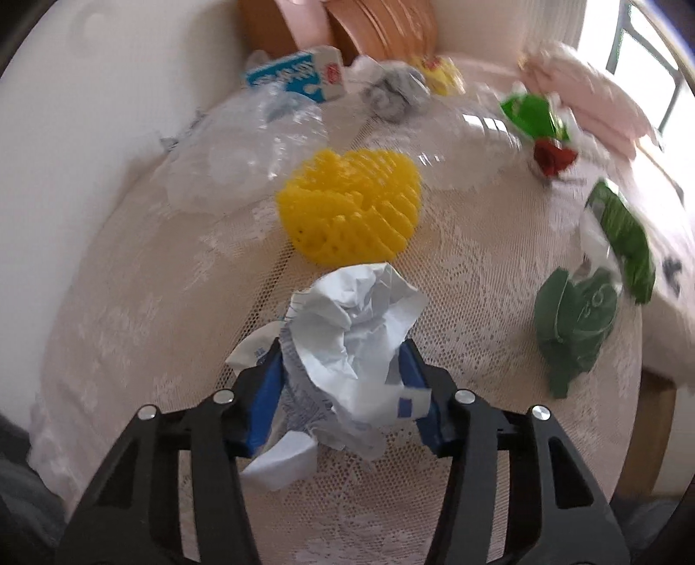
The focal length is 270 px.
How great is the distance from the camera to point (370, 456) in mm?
102

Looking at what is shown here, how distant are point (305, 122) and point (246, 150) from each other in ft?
0.156

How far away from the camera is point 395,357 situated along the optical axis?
0.369ft

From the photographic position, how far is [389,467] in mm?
113

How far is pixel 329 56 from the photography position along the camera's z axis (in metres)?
0.215

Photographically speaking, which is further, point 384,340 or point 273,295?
point 273,295

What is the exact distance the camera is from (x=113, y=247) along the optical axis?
0.214m

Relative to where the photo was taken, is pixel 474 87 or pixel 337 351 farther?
pixel 474 87

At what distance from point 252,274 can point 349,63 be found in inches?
20.00

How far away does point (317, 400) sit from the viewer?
0.320ft

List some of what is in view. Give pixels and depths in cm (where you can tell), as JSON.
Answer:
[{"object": "lace-covered table", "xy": [143, 304]}, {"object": "grey foil ball", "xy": [393, 93], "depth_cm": 20.5}, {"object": "crumpled white paper wrapper", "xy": [352, 330], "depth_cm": 11.5}]

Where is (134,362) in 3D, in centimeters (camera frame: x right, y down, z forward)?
(-16.0, 6.1, 15.2)

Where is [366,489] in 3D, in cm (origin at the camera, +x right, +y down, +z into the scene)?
(1.2, 10.7, 10.8)

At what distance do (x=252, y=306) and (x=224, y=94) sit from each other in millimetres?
409

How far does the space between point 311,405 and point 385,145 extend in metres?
0.210

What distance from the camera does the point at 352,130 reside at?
0.227 meters

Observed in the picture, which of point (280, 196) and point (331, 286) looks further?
point (280, 196)

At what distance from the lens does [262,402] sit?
0.078 meters
